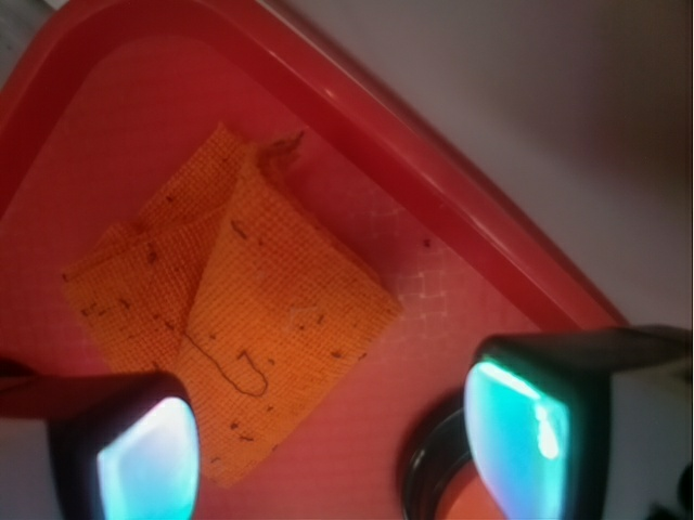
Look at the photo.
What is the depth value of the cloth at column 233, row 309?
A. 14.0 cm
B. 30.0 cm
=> A. 14.0 cm
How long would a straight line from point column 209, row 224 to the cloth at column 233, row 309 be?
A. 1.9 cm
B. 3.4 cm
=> B. 3.4 cm
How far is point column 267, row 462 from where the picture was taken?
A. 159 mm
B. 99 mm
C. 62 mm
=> A. 159 mm
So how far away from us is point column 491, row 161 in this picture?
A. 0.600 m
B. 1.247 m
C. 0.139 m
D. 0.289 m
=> C. 0.139 m
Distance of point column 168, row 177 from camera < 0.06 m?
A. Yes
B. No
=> B. No
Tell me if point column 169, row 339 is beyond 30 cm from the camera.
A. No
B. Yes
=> A. No
